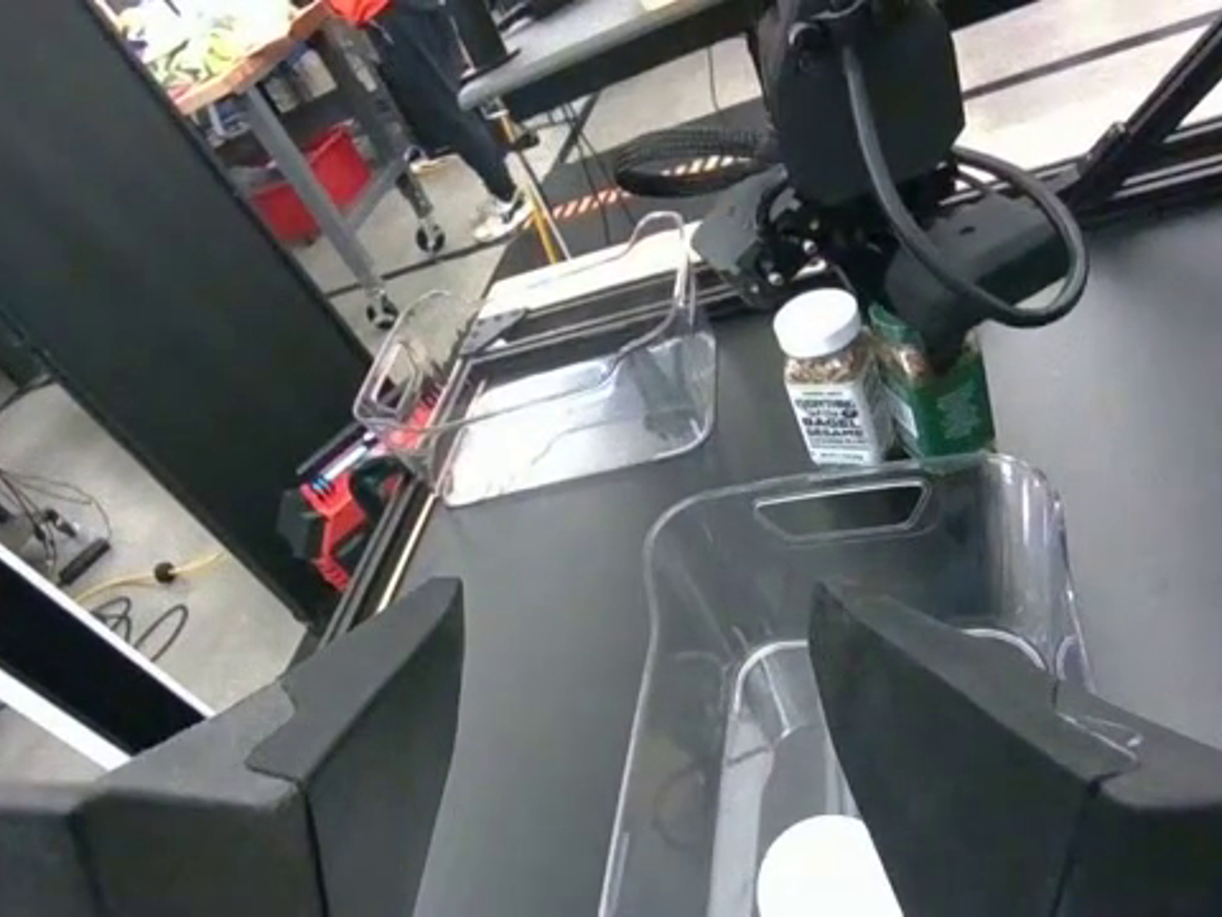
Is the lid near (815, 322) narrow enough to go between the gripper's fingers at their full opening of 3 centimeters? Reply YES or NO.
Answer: NO.
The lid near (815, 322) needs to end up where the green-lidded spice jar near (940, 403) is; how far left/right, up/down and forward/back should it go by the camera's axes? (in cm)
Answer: right: 6.2, then down: 4.5, then back: 1.3
